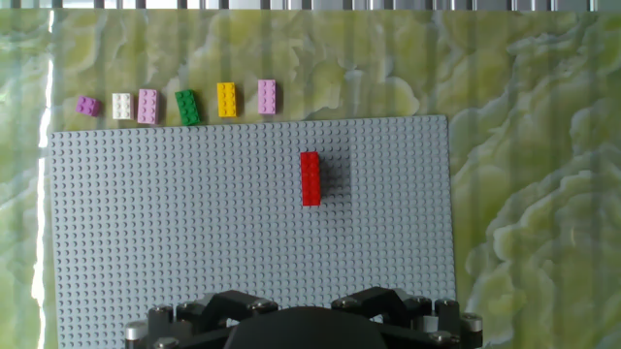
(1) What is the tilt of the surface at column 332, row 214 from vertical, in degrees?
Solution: 89 degrees
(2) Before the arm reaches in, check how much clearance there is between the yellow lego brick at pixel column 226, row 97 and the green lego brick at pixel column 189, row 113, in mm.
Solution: 18 mm
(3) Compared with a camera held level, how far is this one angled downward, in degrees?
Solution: 89 degrees
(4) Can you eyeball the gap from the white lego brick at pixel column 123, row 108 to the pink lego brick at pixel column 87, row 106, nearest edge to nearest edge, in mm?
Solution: 14 mm
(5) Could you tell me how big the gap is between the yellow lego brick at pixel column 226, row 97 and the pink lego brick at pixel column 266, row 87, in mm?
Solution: 22 mm
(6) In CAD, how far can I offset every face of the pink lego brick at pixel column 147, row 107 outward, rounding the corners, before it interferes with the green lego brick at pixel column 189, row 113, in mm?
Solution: 17 mm
